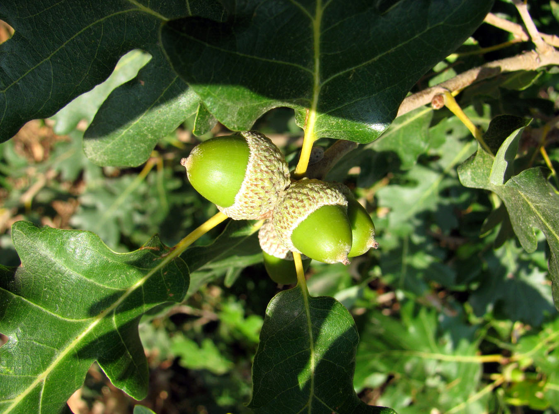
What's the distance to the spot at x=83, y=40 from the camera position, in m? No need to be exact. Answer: 0.13 metres
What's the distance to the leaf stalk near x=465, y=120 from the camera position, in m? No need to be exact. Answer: 0.13 metres
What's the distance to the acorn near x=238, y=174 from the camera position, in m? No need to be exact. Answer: 0.13 metres
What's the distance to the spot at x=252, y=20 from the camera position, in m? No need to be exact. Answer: 0.11 metres
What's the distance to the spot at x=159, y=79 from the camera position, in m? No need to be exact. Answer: 0.14 metres
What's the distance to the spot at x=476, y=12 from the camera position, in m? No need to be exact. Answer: 0.11 metres
